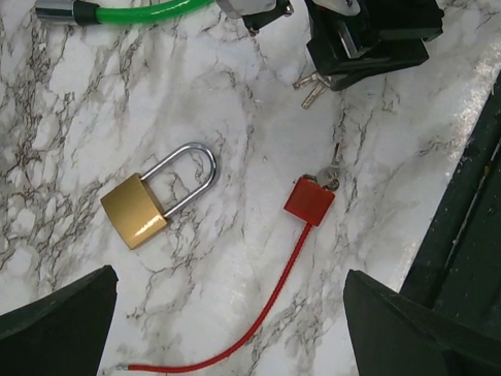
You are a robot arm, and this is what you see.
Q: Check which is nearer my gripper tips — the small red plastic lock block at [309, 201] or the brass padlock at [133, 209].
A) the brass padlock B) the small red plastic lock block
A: B) the small red plastic lock block
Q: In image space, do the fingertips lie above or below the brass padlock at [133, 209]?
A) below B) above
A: A) below
